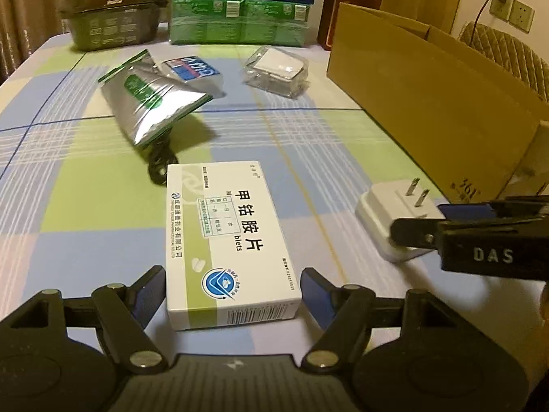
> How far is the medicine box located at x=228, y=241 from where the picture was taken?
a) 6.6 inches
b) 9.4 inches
a
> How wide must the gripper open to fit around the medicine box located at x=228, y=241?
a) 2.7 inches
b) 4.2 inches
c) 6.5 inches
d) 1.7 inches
a
